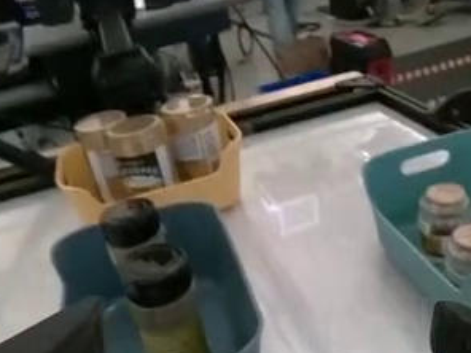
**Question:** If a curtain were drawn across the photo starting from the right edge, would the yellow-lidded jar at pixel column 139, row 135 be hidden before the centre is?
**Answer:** no

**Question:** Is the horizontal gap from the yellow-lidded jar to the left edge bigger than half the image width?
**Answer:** no

